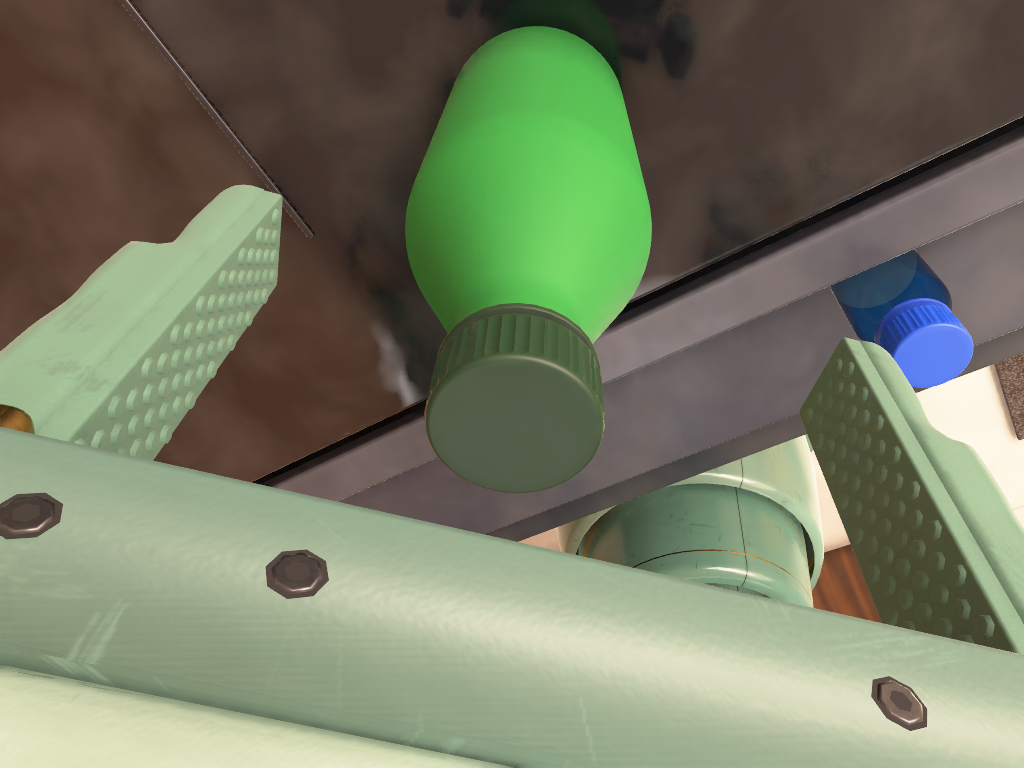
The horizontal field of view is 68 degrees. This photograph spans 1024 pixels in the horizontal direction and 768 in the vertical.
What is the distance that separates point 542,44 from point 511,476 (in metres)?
0.155

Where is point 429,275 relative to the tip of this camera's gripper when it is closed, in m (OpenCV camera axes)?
(-0.028, -0.010, 0.023)

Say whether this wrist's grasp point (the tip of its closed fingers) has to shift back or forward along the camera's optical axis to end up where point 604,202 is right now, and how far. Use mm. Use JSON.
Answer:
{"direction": "forward", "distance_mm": 19}

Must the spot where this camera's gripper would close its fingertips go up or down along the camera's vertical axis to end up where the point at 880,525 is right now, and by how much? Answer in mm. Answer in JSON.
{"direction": "down", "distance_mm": 38}

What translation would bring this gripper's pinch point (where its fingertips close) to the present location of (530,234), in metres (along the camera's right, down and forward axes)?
(-0.005, -0.016, 0.005)

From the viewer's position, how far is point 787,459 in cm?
89.6

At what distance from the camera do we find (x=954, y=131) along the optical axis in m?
0.267

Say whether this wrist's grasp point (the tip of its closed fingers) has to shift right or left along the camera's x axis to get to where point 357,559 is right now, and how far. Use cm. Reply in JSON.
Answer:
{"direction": "left", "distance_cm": 2.2}

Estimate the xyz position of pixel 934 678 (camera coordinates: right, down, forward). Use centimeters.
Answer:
(3.7, 2.6, 6.6)

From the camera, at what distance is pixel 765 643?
0.213 feet

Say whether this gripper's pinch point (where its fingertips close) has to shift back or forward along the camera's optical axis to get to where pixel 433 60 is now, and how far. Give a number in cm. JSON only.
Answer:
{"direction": "forward", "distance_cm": 11.4}

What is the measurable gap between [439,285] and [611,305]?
0.127 ft

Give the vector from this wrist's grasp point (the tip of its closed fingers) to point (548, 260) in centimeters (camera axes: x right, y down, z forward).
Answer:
(-0.2, -1.0, 0.3)

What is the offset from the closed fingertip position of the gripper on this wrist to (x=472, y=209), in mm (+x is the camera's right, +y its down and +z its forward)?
(-18, -23, 13)

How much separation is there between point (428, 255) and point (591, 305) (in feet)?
0.134

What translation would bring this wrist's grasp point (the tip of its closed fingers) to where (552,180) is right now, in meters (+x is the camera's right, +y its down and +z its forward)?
(0.000, -0.030, 0.014)

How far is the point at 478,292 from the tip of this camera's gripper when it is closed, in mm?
16

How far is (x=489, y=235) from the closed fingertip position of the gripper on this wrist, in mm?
22

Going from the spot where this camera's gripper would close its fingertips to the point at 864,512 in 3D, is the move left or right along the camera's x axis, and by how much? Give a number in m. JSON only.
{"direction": "right", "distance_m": 0.050}

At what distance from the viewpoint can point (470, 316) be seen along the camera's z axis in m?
0.140
